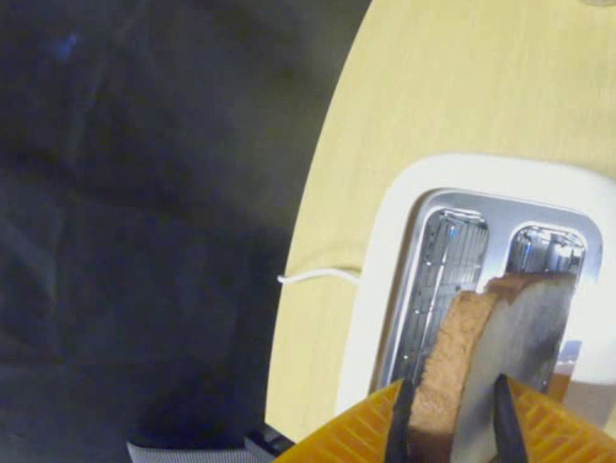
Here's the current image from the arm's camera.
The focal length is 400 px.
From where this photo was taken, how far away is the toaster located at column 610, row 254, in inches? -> Estimated at 4 in.
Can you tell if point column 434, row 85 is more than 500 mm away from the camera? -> No
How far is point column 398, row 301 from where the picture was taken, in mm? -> Point column 398, row 301 sits about 184 mm away.
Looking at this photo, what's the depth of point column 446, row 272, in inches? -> Approximately 7 in.
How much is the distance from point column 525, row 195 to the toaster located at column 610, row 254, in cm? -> Roughly 4 cm in a straight line.
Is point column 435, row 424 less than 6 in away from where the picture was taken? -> Yes
